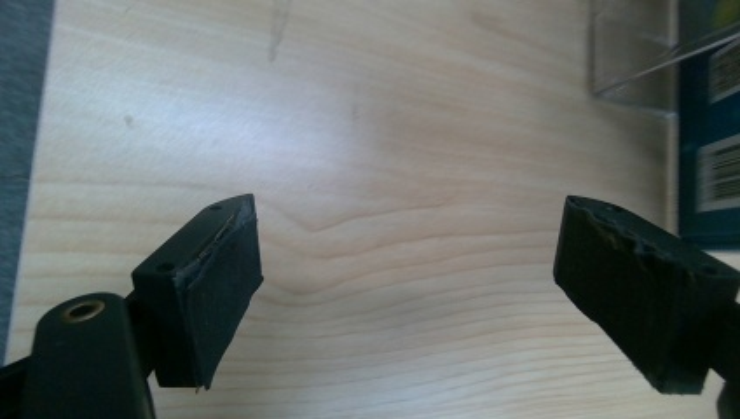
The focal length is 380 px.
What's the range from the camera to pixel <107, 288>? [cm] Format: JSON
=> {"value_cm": 12.6}
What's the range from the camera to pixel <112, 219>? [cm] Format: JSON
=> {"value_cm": 12.8}
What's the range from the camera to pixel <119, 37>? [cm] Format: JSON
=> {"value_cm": 13.1}
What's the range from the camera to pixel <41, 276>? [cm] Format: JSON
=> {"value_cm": 12.0}
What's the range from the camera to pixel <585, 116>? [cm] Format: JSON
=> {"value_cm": 20.2}
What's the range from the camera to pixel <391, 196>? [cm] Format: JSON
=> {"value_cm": 16.2}
